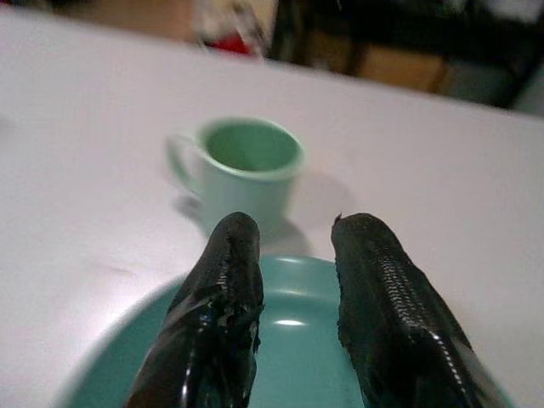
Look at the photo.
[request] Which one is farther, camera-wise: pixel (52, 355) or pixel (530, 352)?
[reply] The farther one is pixel (530, 352).
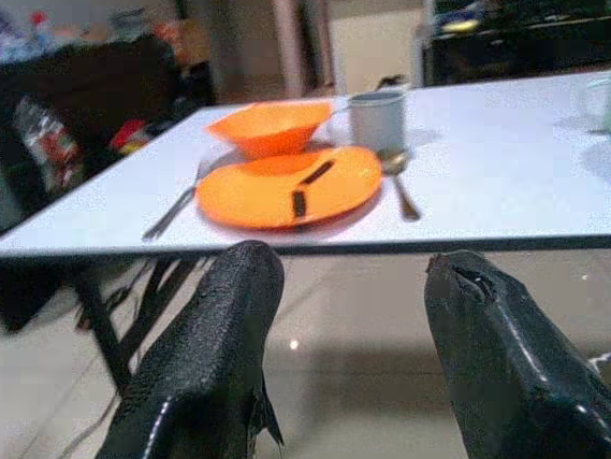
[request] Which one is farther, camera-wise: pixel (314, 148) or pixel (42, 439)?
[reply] The farther one is pixel (42, 439).
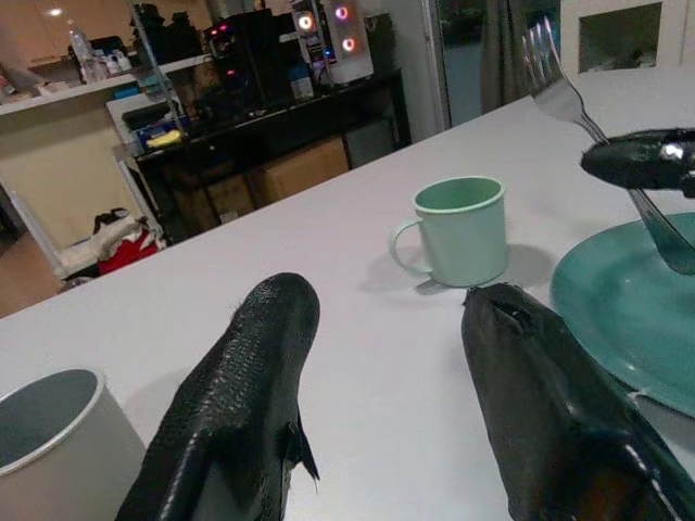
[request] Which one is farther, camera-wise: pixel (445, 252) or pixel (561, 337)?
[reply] The farther one is pixel (445, 252).
